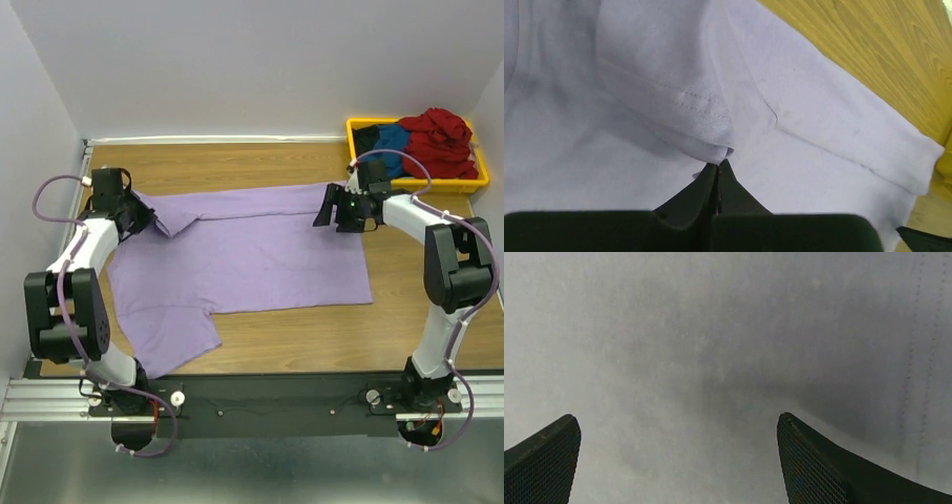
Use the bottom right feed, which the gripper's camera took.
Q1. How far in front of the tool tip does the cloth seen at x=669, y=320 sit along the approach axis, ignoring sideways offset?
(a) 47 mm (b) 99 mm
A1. a

